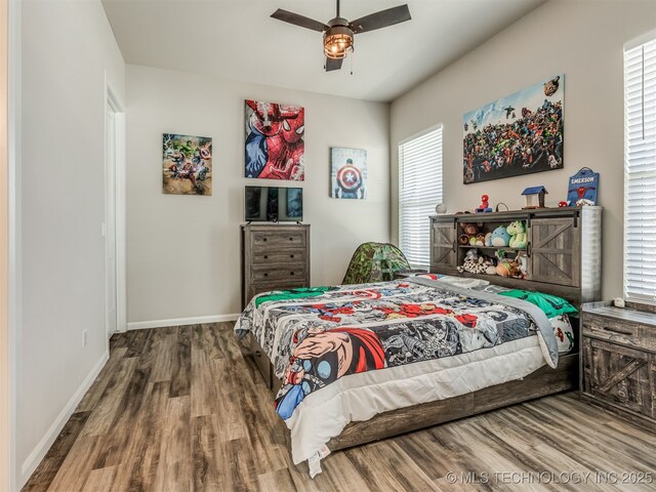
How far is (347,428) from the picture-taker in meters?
1.88

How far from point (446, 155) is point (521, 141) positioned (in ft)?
3.65

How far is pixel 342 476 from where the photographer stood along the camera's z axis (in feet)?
5.61

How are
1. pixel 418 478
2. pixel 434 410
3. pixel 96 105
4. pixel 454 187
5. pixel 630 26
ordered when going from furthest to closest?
pixel 454 187 > pixel 96 105 > pixel 630 26 > pixel 434 410 > pixel 418 478

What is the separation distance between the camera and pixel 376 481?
167 cm

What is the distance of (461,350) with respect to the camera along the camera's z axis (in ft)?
7.10

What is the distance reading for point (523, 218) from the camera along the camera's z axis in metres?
3.22

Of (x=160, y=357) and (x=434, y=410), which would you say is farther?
(x=160, y=357)

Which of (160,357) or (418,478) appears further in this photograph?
(160,357)

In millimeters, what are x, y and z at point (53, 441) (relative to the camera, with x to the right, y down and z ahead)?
(-1547, 1102, 1994)

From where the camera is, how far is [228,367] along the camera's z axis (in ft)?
10.2

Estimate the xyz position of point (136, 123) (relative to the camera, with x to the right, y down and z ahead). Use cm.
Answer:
(-234, -150, 433)

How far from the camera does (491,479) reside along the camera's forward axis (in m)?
1.69

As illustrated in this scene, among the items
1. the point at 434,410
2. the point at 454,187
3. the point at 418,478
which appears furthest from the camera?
the point at 454,187

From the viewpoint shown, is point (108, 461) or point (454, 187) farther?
point (454, 187)

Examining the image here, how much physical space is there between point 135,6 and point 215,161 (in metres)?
1.82

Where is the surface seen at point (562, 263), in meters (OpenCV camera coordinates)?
(1.87, 0.14, 2.82)

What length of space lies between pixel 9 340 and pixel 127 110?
359cm

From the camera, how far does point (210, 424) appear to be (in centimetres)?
218

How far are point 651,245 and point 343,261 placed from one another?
3.58 metres

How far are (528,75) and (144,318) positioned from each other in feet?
16.4

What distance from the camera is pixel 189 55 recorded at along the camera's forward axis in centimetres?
409

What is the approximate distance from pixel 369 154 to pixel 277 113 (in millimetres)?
1565
